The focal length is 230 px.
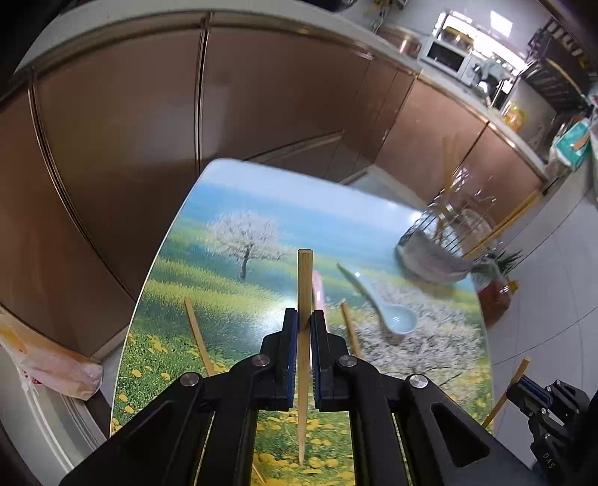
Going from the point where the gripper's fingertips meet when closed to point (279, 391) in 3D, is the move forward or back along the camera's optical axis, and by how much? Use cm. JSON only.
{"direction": "back", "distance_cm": 6.3}

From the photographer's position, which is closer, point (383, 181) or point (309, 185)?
point (309, 185)

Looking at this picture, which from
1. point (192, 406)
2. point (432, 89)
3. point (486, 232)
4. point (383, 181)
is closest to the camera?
point (192, 406)

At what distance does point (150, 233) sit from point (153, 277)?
0.208 meters

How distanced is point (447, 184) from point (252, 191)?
0.320 m

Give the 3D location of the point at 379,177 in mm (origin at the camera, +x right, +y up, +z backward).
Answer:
(487, 496, -1375)

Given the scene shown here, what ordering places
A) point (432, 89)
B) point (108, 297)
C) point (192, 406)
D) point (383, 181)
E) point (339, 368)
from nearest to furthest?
point (192, 406)
point (339, 368)
point (108, 297)
point (432, 89)
point (383, 181)

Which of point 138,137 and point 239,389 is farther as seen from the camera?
point 138,137

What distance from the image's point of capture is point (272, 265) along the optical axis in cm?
31.4

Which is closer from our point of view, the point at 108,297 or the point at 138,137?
the point at 138,137

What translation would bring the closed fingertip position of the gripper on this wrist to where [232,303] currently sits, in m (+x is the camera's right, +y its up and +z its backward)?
(-0.087, -0.024, -0.138)

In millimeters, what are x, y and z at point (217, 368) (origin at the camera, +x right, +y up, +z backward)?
(-95, -126, -219)

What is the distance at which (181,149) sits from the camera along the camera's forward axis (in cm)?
33.8

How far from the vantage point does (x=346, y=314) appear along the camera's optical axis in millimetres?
298

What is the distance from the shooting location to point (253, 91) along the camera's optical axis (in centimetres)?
35.9

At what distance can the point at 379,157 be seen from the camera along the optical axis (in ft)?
4.259

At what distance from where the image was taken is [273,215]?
1.204ft

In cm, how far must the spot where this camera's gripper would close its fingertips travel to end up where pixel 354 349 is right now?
17.4

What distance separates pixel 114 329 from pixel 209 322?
484 millimetres

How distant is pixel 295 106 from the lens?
0.477m

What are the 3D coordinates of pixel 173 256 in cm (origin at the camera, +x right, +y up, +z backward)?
(-17.7, -0.2, -28.0)

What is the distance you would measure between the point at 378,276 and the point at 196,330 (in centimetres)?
27.2

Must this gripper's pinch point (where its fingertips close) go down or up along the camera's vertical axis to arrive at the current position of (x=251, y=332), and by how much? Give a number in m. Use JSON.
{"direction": "down", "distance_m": 0.057}

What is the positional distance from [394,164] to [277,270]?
1252 millimetres

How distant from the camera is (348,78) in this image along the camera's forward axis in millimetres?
523

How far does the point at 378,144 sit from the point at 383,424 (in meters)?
1.382

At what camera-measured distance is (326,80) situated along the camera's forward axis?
475mm
